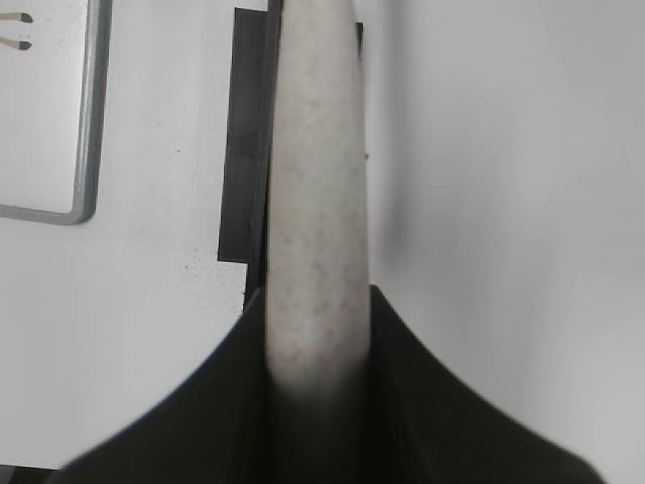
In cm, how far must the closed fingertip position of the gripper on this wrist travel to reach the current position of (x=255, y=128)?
21.2

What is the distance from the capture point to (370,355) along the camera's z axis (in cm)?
9.1

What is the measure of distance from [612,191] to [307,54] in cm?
31.3

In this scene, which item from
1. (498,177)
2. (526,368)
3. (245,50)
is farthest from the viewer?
(526,368)

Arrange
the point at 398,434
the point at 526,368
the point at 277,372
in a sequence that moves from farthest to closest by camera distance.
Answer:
1. the point at 526,368
2. the point at 277,372
3. the point at 398,434

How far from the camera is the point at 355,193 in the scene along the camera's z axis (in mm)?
91

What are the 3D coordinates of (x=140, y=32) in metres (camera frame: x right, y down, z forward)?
(-0.111, -0.115, 0.302)

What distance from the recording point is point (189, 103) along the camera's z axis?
310 millimetres

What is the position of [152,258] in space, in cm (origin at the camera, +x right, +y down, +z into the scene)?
(-11.3, 2.3, 32.6)

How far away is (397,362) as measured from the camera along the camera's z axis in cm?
8.4

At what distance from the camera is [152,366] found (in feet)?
1.11

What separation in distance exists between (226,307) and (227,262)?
0.101ft

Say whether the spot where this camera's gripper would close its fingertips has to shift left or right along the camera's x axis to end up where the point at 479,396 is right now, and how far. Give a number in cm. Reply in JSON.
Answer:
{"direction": "right", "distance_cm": 2.5}

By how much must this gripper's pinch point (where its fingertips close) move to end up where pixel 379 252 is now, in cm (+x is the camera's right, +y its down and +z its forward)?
(3.8, -0.6, 21.2)

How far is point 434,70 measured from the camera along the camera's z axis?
12.38 inches

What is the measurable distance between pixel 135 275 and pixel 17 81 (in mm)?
136

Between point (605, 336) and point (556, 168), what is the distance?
127 mm

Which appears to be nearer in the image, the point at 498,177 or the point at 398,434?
the point at 398,434

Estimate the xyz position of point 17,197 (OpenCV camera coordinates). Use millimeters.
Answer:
(-190, -16, 309)

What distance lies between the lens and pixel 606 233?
13.37 inches

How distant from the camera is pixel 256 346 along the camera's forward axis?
0.297 ft

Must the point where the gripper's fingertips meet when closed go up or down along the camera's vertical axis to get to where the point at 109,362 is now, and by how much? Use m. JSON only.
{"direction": "down", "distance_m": 0.068}

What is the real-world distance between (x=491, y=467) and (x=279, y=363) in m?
0.04

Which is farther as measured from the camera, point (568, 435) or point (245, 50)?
point (568, 435)

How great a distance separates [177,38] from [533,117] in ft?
0.76

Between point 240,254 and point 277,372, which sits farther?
point 240,254

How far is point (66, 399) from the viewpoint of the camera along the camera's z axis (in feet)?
1.11
